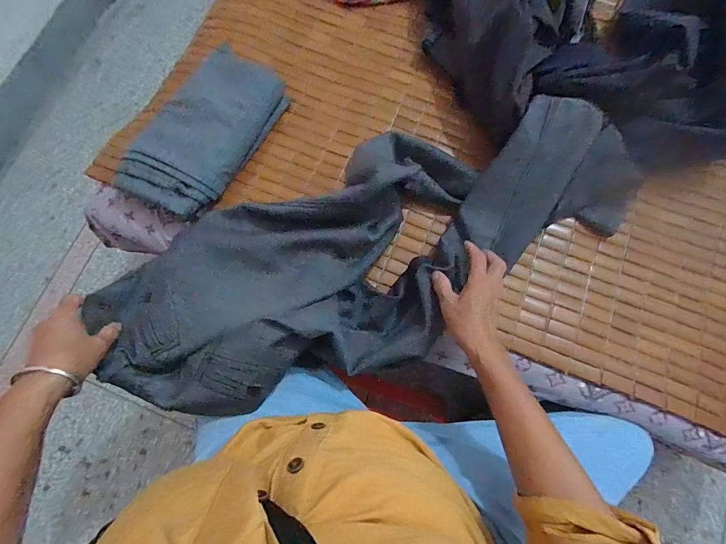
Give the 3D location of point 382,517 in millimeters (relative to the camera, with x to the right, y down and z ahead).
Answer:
(13, 166, 246)

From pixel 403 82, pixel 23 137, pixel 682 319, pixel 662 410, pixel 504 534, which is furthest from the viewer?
pixel 23 137

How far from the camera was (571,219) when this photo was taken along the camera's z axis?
58.2 cm

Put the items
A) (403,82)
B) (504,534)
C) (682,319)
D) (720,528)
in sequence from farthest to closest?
1. (720,528)
2. (403,82)
3. (682,319)
4. (504,534)

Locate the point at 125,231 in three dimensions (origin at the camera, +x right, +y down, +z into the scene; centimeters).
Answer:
(-37.7, -6.4, 58.0)

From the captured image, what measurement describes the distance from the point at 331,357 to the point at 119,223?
410 mm

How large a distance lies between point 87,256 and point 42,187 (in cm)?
29.8

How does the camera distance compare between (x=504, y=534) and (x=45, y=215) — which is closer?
(x=504, y=534)

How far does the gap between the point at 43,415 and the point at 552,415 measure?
0.591 m

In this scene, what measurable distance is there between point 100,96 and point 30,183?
359 mm

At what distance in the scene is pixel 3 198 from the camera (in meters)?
1.087

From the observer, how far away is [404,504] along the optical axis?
0.864 ft

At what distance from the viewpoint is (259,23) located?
0.650 m

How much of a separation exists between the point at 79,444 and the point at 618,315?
121.5cm

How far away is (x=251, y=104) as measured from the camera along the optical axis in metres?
0.579

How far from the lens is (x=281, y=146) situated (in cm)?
60.3

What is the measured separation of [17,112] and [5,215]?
0.310 metres

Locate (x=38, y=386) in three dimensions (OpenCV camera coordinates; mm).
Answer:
(-297, 105, 334)

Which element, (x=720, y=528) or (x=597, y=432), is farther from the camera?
(x=720, y=528)

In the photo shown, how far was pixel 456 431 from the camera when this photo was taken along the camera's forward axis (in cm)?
46.0

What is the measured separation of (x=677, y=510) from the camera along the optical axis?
0.853 meters

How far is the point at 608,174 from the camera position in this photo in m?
0.534

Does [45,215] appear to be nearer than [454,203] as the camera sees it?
No
